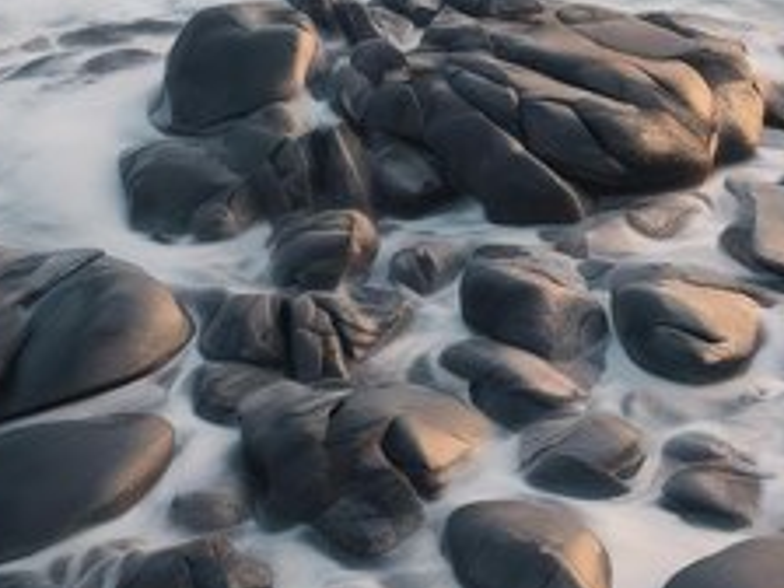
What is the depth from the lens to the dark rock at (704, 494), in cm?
404.3
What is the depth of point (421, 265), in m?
5.406
